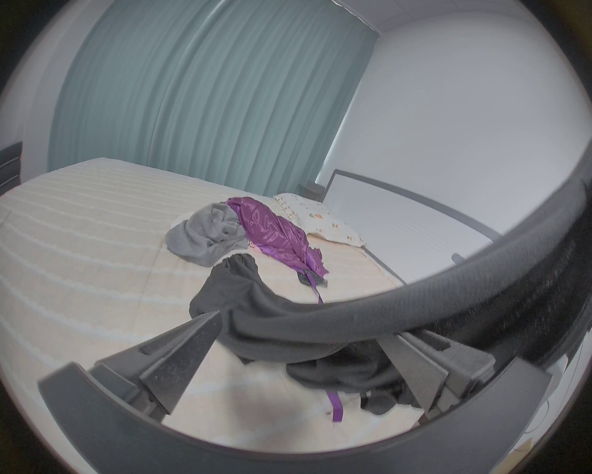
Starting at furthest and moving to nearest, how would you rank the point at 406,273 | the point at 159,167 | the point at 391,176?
the point at 159,167 → the point at 391,176 → the point at 406,273

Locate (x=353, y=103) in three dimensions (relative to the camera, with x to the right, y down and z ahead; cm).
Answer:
(62.6, -142.2, 133.5)

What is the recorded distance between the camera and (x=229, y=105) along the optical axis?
1093 millimetres

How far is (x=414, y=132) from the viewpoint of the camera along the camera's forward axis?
75.1 centimetres

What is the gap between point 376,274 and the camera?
71.7 centimetres

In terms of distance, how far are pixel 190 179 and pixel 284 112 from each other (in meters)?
1.04

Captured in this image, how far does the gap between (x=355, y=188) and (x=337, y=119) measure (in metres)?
0.95

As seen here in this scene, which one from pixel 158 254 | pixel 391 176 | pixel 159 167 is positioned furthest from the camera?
pixel 159 167

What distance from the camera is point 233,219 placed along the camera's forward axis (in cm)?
43.7

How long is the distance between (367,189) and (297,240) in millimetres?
790

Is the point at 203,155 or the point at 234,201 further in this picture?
the point at 203,155

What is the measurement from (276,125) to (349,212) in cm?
105.2

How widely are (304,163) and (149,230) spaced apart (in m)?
1.59

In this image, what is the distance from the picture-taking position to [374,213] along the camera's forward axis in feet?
3.14

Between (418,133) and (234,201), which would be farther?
(418,133)

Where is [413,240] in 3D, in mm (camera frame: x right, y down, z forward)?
(605, 17, 702)

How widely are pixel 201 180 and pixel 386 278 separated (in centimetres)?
132.4

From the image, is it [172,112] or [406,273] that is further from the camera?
[172,112]

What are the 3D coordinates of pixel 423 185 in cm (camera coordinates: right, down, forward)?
(69.0, -27.3, 69.1)

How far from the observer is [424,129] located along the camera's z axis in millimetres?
686

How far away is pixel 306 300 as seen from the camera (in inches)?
15.48

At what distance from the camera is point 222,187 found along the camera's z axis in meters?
1.08

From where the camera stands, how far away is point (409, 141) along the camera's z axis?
78.2 cm
